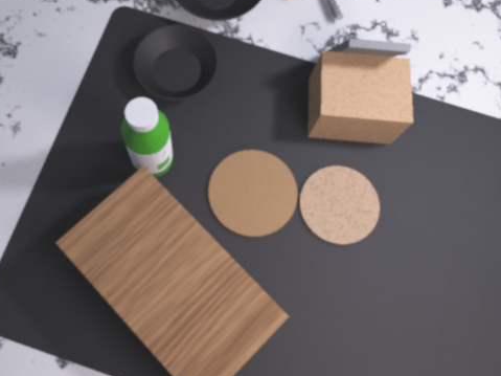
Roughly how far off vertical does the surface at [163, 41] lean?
Approx. 43 degrees
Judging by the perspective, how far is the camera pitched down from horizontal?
Approx. 73 degrees
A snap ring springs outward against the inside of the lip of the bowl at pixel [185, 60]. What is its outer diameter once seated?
Approx. 9.8 cm
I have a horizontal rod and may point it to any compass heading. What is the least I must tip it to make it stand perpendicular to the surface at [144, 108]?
Approx. 90 degrees
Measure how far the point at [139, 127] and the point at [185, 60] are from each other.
Approx. 19.5 cm
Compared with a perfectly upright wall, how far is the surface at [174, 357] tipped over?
Approx. 90 degrees
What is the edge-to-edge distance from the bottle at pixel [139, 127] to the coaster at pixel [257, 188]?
Approx. 5.0 cm
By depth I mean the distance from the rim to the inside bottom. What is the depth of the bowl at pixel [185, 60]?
Approx. 2.1 cm
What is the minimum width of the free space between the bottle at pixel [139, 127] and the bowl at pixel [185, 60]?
Approx. 4.2 cm
